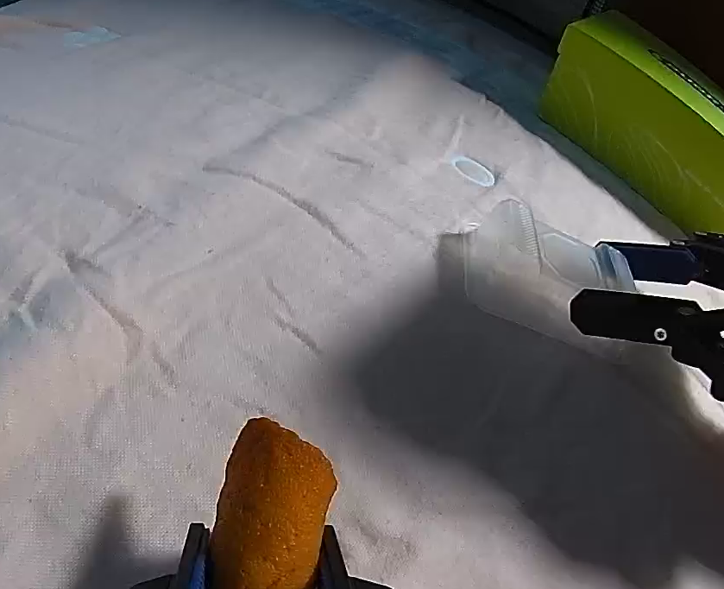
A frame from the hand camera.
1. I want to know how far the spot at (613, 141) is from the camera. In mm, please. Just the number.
362
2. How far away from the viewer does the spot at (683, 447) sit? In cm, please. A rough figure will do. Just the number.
21
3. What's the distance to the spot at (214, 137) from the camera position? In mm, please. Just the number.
249
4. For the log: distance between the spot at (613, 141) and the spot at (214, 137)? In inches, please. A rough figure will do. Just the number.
11
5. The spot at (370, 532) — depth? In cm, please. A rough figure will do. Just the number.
14
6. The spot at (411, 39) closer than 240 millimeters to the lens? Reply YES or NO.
NO.
